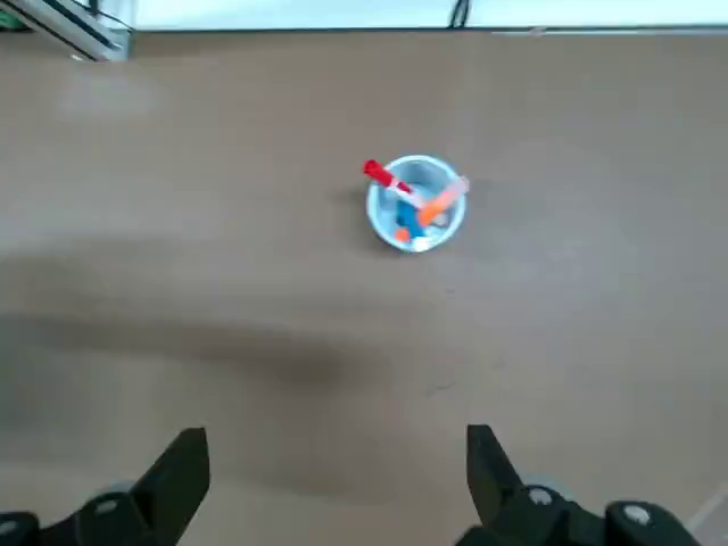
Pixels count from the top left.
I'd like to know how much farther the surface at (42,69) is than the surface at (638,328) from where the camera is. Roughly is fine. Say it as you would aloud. Four inches
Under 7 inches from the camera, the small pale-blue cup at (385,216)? No
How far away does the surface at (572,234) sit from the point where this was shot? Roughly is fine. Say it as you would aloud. Nineteen inches
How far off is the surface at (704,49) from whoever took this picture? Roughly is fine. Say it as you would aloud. Nineteen inches
